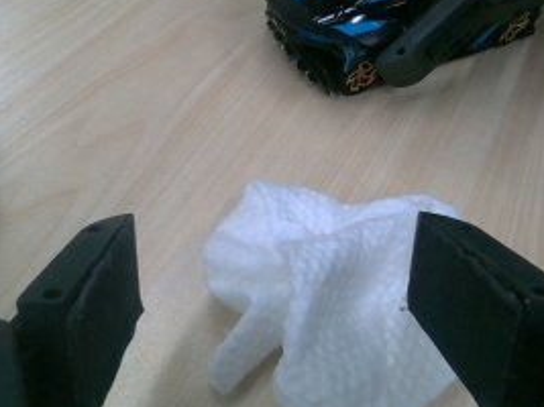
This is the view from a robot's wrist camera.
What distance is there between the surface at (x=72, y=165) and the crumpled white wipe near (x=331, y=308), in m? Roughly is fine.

approximately 0.11 m

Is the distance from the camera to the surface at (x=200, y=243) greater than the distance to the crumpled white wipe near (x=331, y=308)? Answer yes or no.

yes

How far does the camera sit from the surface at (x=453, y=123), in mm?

approximately 205 mm

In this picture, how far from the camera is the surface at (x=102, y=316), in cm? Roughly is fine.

approximately 7 cm

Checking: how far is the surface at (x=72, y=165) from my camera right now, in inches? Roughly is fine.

approximately 7 in

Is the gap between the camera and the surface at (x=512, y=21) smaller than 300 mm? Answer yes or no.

yes

